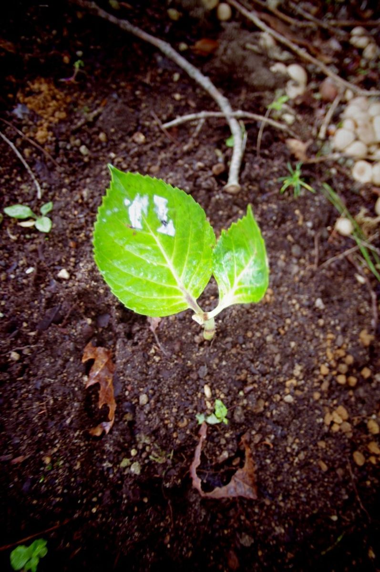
Input: the depth at the smaller green leaf at (x=240, y=263)?
a) 1607 mm
b) 412 mm
c) 813 mm
d) 208 mm
Output: d) 208 mm
Input: Which one is less deep in the scene, the curled dry leaf at (x=105, y=383) or the green seedling at (x=174, y=251)?
a) the green seedling
b) the curled dry leaf
Output: a) the green seedling
Input: Measure how far the green seedling at (x=174, y=251) and the smaller green leaf at (x=240, y=263) are from each other.
a) 7 mm
b) 38 mm
c) 21 mm
d) 12 mm
Output: b) 38 mm
